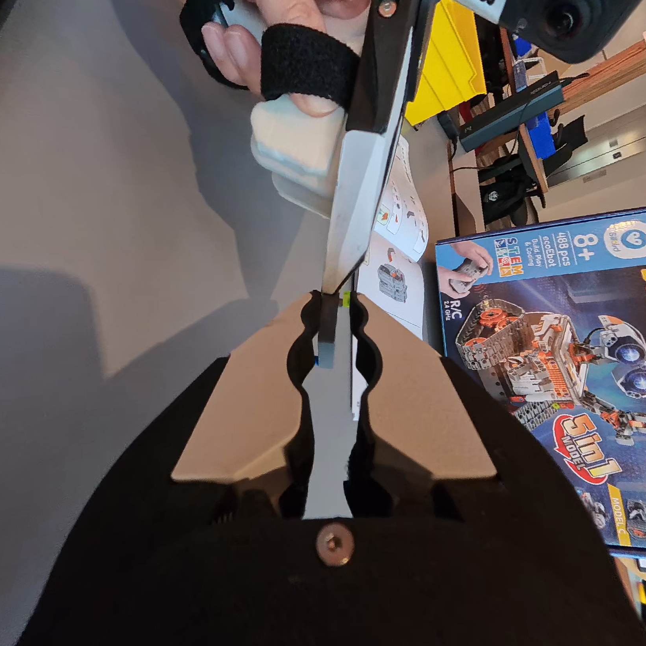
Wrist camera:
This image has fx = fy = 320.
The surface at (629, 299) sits 29.8 cm from the camera.
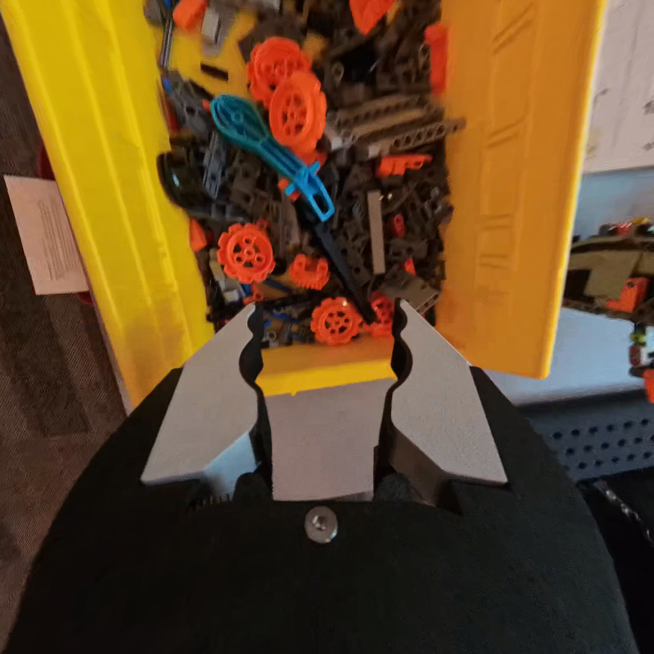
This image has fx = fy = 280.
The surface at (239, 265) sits 19.3 cm from the camera.
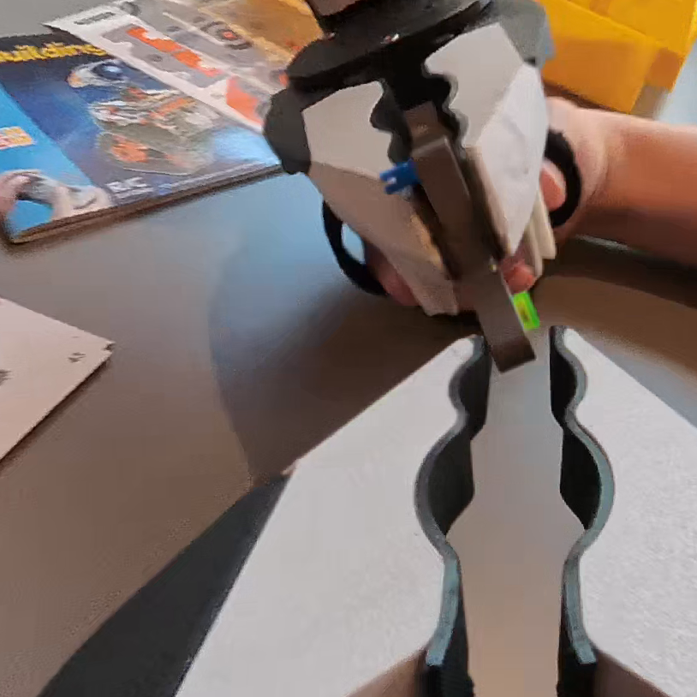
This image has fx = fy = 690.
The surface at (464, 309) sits 26.7 cm from the camera.
